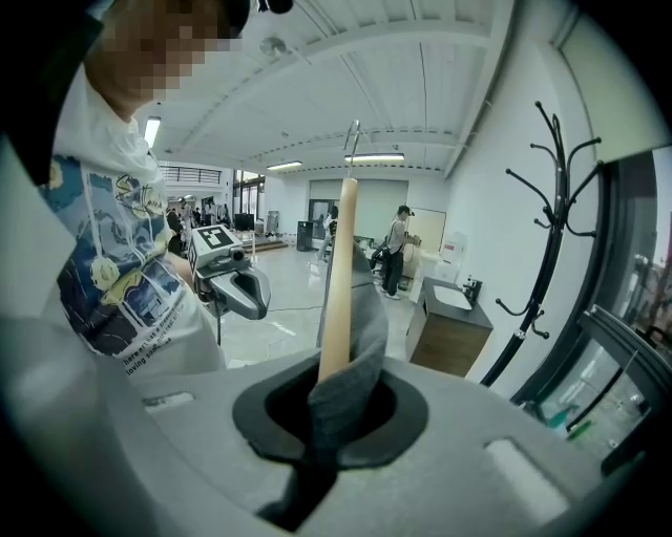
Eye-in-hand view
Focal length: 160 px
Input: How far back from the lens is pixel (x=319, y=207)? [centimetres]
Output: 469.2 centimetres, roughly.
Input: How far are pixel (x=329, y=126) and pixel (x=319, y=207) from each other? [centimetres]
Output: ~257.0 centimetres
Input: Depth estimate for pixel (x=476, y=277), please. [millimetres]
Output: 1228 millimetres or so.
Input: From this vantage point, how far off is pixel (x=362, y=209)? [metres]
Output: The depth is 4.260 metres.
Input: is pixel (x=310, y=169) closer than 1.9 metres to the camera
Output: No.
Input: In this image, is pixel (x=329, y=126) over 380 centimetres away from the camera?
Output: No.
